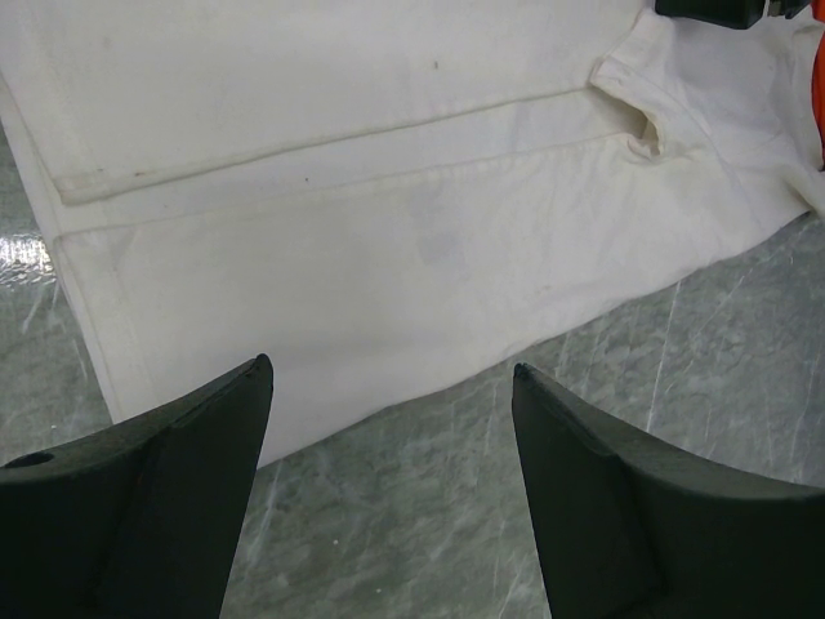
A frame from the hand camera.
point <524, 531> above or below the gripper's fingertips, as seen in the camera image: below
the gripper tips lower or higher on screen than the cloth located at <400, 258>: lower
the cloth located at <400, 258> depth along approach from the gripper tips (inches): 5.5
